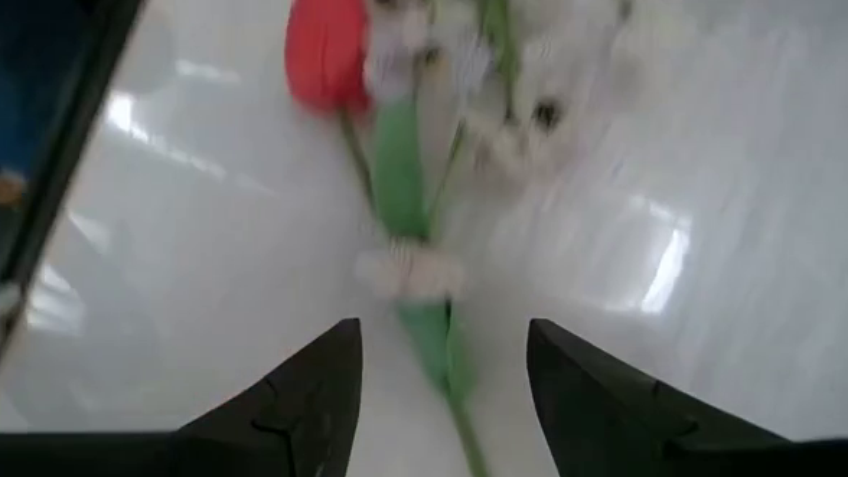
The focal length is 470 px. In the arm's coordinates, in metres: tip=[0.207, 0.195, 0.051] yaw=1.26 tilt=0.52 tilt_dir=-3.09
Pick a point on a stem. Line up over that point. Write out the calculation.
Stem: at (459, 412)
Spot straight below the gripper: (462, 335)
Gap right in the image ≈ -0.002 m
Gap up in the image ≈ -0.026 m
Image right, in the arm's axes = (cos(yaw), sin(yaw)) = (cos(1.26), sin(1.26)) = (0.306, 0.952)
Image up, in the arm's axes = (-sin(yaw), cos(yaw)) = (-0.952, 0.306)
Move = gap right × image right + gap up × image up = -0.002 × (0.306, 0.952) + (-0.026) × (-0.952, 0.306) = (0.024, -0.010) m
New position = tip + move = (0.207, 0.195) + (0.024, -0.010) = (0.231, 0.185) m
Distance to move = √(0.024² + (-0.010)²) = 0.026 m
Lined up before the move (within 0.02 m)? 0.026 ≥ 0.02, so no
